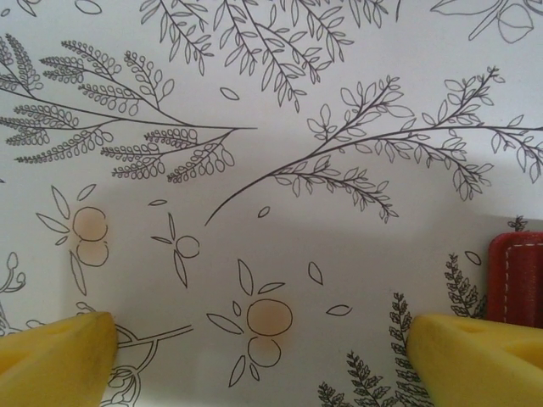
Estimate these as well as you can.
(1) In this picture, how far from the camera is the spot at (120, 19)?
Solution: 9.2 cm
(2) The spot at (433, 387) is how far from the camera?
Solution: 8.4 cm
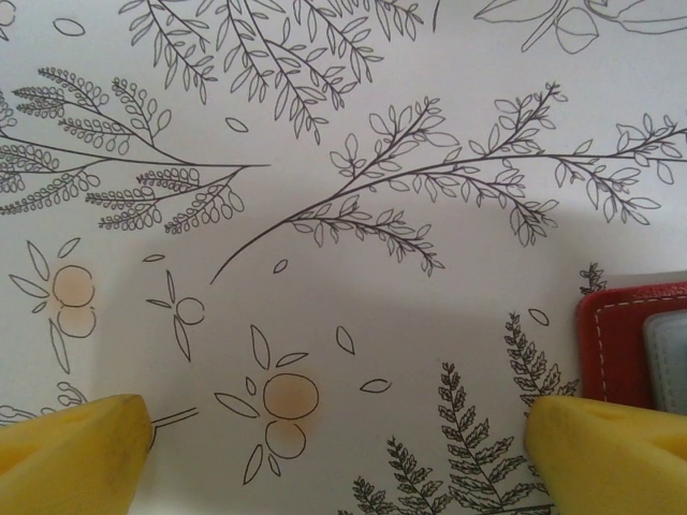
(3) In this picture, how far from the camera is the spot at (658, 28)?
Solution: 8.9 cm
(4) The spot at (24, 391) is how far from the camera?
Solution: 10.0 cm
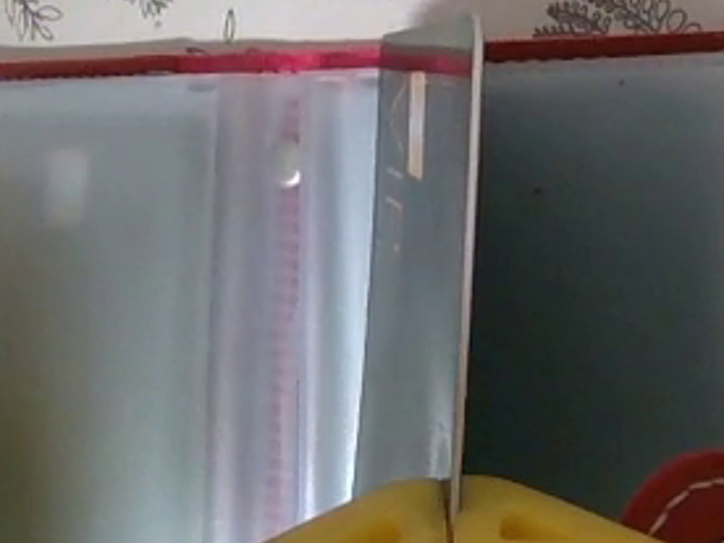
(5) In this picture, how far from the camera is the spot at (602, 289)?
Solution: 11.0 cm
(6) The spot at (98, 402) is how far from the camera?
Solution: 15.5 cm
